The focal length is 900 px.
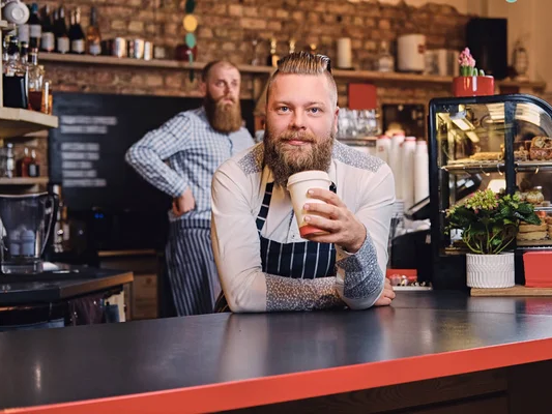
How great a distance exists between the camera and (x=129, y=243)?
277 inches

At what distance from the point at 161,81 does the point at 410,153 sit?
11.9 feet

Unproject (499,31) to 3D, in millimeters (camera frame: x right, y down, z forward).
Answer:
(2199, -1726, 8783)

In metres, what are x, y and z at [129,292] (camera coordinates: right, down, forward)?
(-1.09, 0.64, 6.68)

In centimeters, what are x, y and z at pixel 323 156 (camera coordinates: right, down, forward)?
(13, -14, 245)

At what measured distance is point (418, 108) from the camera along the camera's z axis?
875 centimetres

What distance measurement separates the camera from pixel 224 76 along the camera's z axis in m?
5.26

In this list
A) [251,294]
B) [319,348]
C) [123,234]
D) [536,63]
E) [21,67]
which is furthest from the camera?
[536,63]

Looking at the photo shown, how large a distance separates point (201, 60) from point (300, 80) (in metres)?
5.51

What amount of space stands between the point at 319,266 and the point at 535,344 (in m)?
0.86

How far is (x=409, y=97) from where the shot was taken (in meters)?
8.77

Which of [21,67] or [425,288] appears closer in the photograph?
[425,288]

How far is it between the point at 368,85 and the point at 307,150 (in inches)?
244

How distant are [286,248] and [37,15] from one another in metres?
5.22

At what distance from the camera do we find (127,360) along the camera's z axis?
1.68 meters

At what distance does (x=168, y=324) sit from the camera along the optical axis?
2.15 meters

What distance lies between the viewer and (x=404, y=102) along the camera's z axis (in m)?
8.74

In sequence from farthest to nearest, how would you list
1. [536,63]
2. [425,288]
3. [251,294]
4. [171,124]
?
[536,63], [171,124], [425,288], [251,294]

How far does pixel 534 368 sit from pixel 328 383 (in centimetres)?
84

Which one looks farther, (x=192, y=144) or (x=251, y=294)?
(x=192, y=144)

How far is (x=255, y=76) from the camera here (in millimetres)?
7959

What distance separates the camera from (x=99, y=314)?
3552mm

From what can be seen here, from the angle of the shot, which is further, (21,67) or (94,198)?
(94,198)
